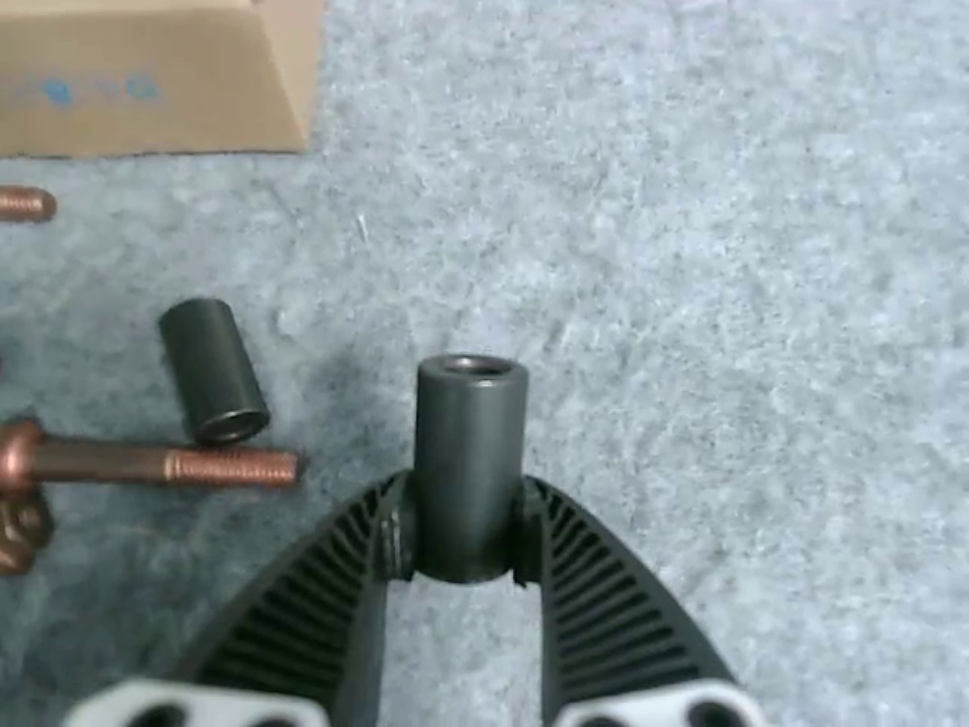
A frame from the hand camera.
Would shoving the bolt at pixel (159, 462) rightward bring it closer to the middle of the picture? Format: JSON
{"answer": "yes"}
If you read the photo like a line of Hebrew text, does the bolt at pixel (159, 462) come before or after the middle? Format: JSON
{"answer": "after"}
